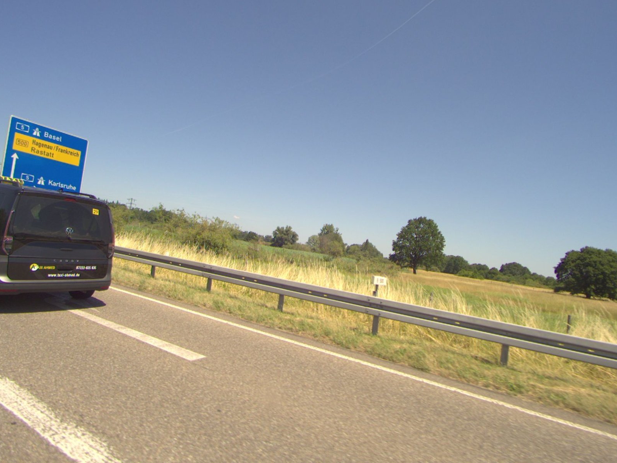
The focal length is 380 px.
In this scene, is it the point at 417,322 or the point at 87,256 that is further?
the point at 417,322

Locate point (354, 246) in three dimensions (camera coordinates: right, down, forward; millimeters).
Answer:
(9180, 2996, 76192)

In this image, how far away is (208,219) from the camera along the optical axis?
4345 cm

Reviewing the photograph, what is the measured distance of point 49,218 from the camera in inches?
186

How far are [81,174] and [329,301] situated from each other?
17.1m

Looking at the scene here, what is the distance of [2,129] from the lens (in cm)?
1609

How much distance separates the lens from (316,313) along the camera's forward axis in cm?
877

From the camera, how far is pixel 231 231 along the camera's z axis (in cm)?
4591

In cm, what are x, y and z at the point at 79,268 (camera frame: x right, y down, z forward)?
(-304, 47, 498)

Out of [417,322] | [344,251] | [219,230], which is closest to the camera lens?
[417,322]

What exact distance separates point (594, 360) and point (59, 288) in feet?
22.8

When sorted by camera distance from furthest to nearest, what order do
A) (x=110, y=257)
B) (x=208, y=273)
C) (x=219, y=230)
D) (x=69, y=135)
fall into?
1. (x=219, y=230)
2. (x=69, y=135)
3. (x=208, y=273)
4. (x=110, y=257)

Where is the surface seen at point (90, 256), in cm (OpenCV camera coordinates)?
(-298, 33, 514)

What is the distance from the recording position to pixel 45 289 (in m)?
4.68

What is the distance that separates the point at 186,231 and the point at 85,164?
75.5ft

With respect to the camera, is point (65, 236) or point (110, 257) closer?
point (65, 236)

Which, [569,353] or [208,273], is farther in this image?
[208,273]

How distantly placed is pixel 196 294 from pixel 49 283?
3558 mm

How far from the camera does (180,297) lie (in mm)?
7868

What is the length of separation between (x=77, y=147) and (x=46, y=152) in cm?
143

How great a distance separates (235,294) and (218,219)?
33536 millimetres

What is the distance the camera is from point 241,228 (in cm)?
4605

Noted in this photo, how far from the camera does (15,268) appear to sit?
4.63 meters
